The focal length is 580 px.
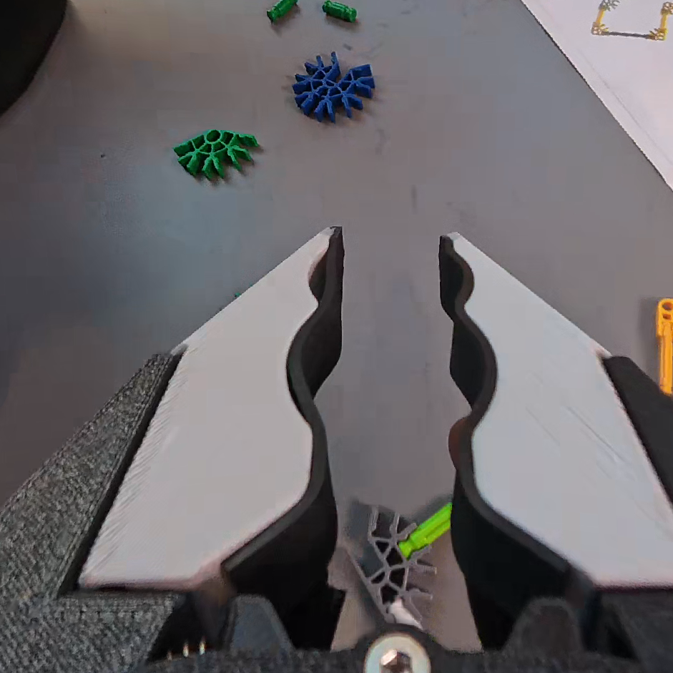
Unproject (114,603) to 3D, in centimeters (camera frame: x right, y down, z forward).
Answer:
(-2.3, 2.8, 6.6)

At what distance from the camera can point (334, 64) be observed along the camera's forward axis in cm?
26.5

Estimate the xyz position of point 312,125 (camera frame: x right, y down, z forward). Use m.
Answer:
(-0.009, -0.098, 0.262)

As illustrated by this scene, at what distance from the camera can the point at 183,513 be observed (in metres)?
0.074

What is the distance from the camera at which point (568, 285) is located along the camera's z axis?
0.208m

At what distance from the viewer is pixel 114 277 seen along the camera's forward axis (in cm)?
25.5

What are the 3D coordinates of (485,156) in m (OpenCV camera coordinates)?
(0.065, -0.077, 0.236)

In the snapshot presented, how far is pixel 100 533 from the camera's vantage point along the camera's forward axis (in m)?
0.073

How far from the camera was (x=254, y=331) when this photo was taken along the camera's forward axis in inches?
4.04

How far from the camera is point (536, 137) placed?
0.766 ft

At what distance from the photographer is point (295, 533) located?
0.071 meters

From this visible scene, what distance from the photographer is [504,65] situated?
25.1 cm
